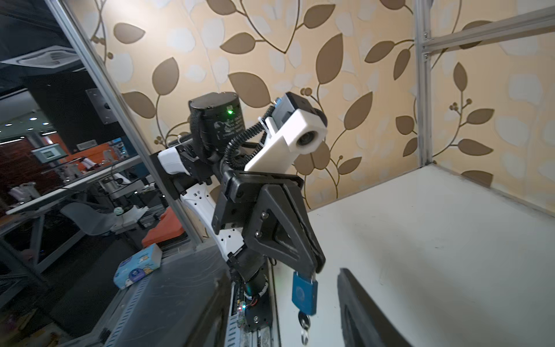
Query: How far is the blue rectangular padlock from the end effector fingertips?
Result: 3.2in
